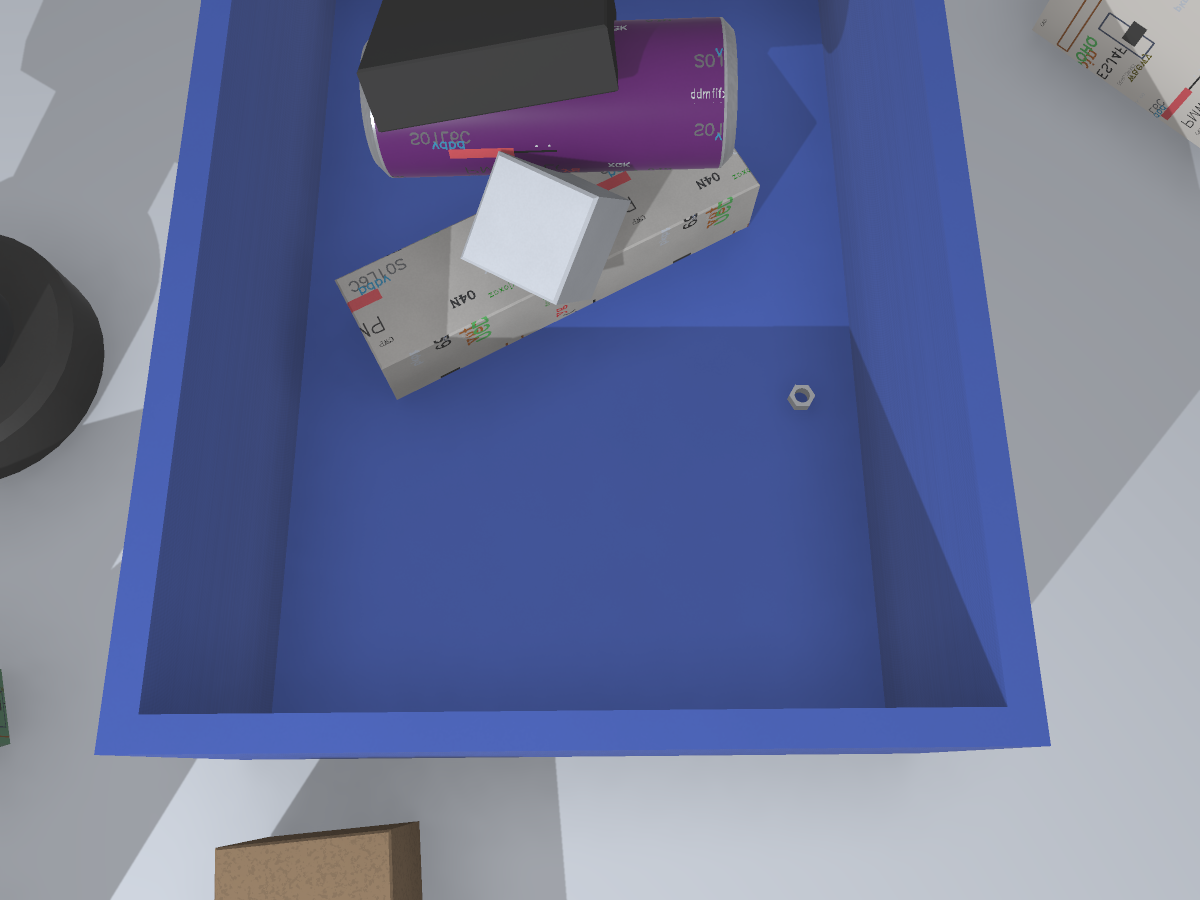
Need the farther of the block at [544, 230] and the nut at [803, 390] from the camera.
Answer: the nut
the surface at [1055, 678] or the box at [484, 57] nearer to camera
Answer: the box at [484, 57]
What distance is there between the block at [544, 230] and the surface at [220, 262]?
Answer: 11.1 centimetres
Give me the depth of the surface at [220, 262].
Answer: 33.3 centimetres
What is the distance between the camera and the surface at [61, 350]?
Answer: 39.8 centimetres
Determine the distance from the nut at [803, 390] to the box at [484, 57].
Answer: 19.0 centimetres
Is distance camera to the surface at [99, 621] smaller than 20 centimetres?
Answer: no
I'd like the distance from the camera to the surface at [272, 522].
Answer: 38.6 centimetres
